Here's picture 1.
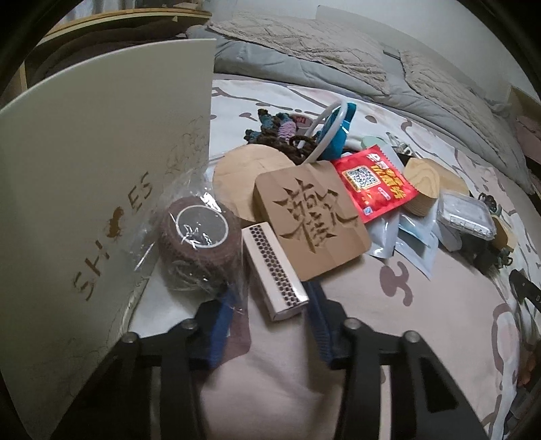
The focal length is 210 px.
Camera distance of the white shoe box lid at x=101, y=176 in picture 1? Roughly 54 mm
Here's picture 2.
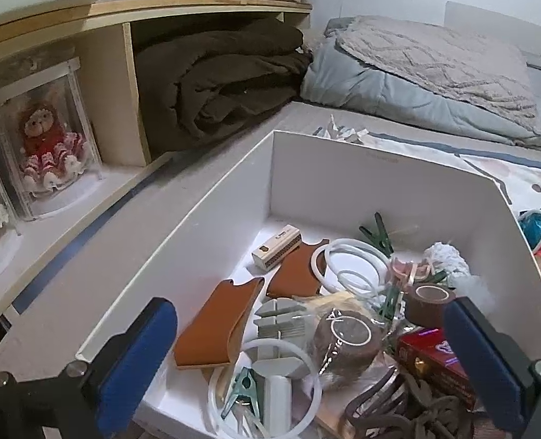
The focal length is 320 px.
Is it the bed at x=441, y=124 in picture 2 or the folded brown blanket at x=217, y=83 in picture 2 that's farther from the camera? The bed
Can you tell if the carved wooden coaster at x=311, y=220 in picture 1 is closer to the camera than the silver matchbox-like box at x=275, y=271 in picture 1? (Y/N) N
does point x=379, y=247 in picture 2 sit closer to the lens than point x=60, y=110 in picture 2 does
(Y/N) Y
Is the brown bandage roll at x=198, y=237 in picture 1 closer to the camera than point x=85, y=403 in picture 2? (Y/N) N
